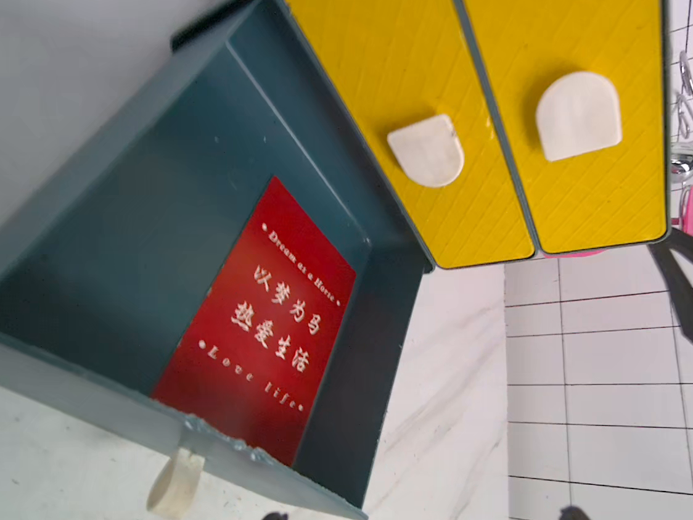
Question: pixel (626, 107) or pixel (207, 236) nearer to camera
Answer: pixel (626, 107)

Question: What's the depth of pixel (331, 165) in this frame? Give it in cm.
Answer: 31.2

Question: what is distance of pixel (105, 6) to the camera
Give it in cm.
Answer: 21.5

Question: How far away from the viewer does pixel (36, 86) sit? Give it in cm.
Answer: 18.9

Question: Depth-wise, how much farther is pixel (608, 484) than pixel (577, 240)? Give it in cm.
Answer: 30.7

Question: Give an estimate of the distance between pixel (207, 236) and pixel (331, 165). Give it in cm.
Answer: 11.2

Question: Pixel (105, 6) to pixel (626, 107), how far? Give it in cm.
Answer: 23.9

